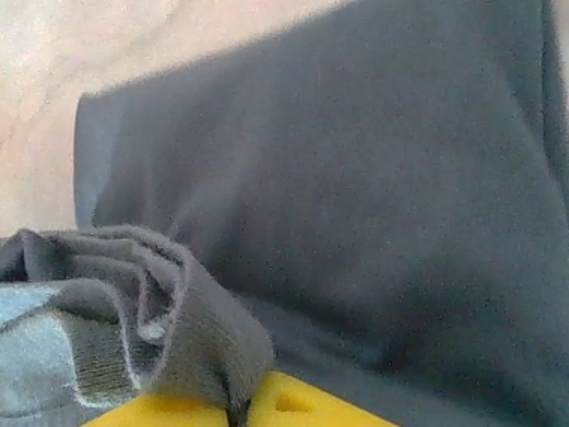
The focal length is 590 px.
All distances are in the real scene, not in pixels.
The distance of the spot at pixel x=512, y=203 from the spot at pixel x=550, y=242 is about 1.6 cm.
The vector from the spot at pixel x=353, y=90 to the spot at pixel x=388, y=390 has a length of 10.7 cm.
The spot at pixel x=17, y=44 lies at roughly 44.7 cm from the camera.
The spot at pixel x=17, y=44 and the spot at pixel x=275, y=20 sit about 27.7 cm from each other.
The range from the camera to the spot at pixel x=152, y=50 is 33.1 cm.
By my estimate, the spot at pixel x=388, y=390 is 20.5 cm from the camera.
